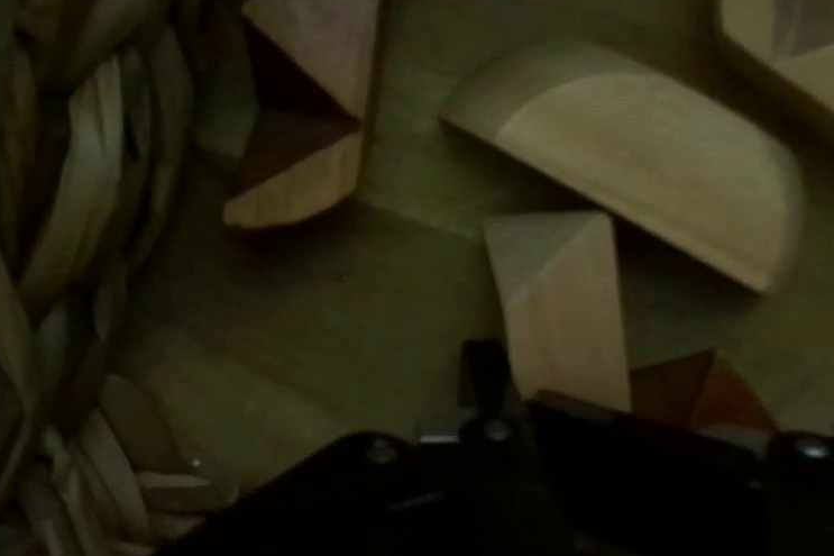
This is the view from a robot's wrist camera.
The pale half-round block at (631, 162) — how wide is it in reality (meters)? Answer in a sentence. Edge to edge, the pale half-round block at (631, 162) spans 0.024m.
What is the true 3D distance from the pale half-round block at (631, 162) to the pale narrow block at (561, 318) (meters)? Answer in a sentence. The estimated distance from the pale narrow block at (561, 318) to the pale half-round block at (631, 162) is 0.029m.
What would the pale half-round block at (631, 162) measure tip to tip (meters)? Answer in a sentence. Taking its longest dimension, the pale half-round block at (631, 162) measures about 0.062m.
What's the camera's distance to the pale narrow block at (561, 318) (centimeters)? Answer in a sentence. The distance between the lens and the pale narrow block at (561, 318) is 14.1cm.
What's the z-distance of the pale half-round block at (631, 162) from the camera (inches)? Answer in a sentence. The distance from the camera to the pale half-round block at (631, 162) is 5.5in.
